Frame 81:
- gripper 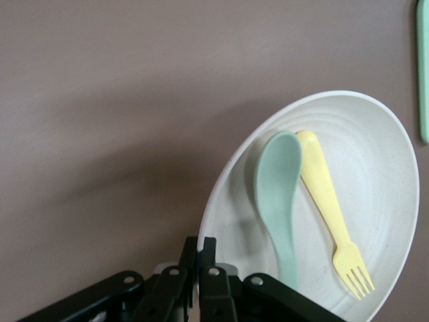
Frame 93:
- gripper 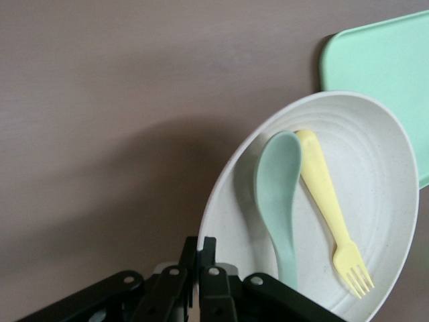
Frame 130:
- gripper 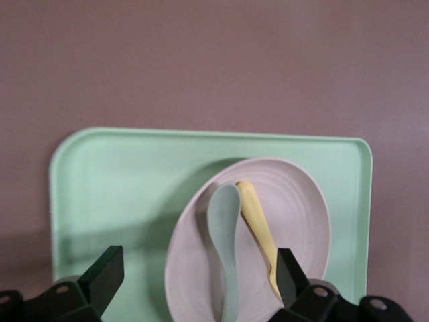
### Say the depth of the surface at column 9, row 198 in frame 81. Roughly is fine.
224 millimeters

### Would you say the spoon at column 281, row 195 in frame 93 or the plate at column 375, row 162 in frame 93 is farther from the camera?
the plate

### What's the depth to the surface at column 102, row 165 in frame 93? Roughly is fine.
233 millimeters

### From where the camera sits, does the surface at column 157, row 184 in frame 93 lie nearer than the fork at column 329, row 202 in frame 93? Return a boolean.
false

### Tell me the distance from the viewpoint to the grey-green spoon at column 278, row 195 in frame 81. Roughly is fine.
169 millimeters

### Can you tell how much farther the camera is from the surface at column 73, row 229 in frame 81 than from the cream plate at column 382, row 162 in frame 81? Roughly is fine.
49 millimeters

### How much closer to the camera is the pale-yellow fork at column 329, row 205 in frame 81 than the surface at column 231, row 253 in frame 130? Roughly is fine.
59 millimeters

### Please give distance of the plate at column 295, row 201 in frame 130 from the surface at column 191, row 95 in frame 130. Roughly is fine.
157 millimeters

